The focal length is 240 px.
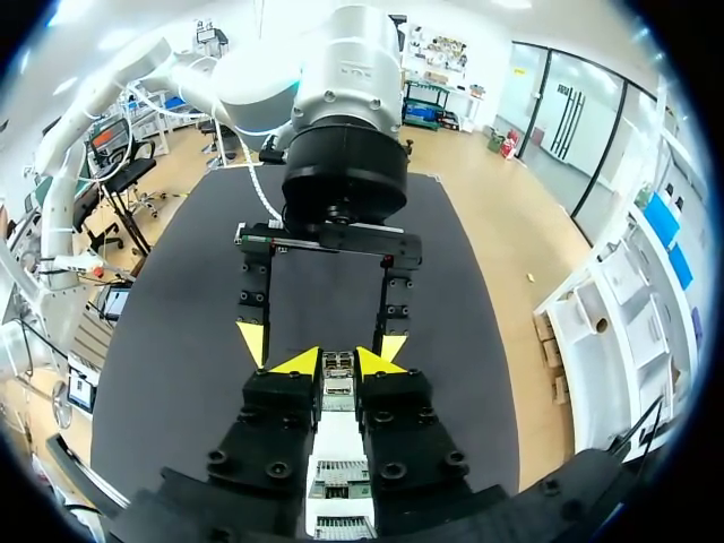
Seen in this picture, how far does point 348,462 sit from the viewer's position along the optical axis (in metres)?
0.197

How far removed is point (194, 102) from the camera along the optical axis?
10.39 inches

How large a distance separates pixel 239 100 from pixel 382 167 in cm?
20.5

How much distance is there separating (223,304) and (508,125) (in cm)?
496.6

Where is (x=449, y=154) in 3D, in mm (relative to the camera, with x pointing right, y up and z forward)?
(1264, 1347, 2538)

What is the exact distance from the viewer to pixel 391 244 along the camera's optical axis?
0.167m

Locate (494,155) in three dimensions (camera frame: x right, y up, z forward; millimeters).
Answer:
(2215, 1620, 2817)

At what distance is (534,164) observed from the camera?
2.776m

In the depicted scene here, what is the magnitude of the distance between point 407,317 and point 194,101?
43.4 centimetres

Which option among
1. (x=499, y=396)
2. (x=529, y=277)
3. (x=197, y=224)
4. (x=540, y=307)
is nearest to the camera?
(x=499, y=396)

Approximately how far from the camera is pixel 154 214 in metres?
1.602

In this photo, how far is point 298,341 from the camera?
31.1 cm

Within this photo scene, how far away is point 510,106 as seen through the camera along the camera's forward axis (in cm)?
286.7

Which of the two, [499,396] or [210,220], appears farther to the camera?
[210,220]

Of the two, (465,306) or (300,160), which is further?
(465,306)

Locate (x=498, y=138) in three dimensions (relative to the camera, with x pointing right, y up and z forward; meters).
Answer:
(2.365, 1.957, 2.811)

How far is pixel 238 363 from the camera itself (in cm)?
28.0

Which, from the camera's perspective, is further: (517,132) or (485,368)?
(517,132)

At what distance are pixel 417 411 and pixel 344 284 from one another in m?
0.309

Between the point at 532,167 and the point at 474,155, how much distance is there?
53.38 inches

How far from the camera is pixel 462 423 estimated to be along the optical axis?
0.238 m

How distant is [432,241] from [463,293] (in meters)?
0.125

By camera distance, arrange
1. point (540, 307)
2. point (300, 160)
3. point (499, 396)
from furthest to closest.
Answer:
point (540, 307) > point (499, 396) > point (300, 160)
